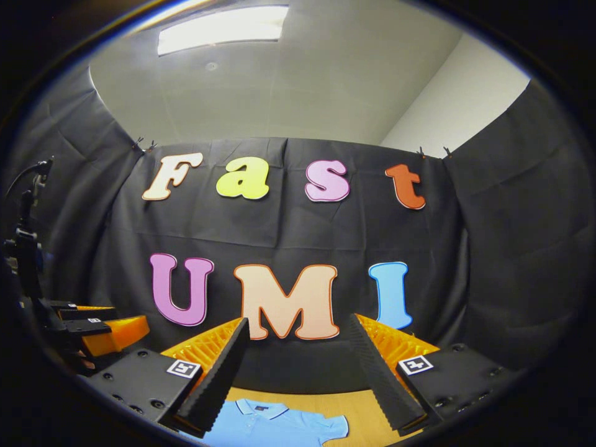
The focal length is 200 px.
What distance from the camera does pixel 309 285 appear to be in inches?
24.87

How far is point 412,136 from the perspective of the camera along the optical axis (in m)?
1.813

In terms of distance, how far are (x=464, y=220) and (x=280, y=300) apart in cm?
96.0

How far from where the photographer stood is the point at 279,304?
1.952ft

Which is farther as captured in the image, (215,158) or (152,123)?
(152,123)

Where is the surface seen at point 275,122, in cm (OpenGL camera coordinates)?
(-28.3, 146.2, -222.7)

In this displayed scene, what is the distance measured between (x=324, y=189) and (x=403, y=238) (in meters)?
0.409

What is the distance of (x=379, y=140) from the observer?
8.242 ft

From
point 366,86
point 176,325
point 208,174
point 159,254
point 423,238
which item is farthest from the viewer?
point 366,86

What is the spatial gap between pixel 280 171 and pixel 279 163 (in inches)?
2.13

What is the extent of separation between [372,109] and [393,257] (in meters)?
2.256

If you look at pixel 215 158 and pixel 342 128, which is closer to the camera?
pixel 215 158

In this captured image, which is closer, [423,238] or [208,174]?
[423,238]

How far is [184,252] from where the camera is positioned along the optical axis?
627 mm

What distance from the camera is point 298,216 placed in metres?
0.768

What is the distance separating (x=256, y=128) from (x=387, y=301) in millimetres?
2569

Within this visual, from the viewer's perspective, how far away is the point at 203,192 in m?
0.763

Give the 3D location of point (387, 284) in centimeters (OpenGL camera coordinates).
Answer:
(32.3, -24.8, -63.2)

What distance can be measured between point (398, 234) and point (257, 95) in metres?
2.172

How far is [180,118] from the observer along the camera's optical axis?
1899 mm

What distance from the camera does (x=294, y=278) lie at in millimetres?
643

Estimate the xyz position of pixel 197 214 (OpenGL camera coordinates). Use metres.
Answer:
(-0.394, 0.042, -0.710)

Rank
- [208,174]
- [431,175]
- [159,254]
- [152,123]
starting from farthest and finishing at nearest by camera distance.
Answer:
[152,123] → [431,175] → [208,174] → [159,254]
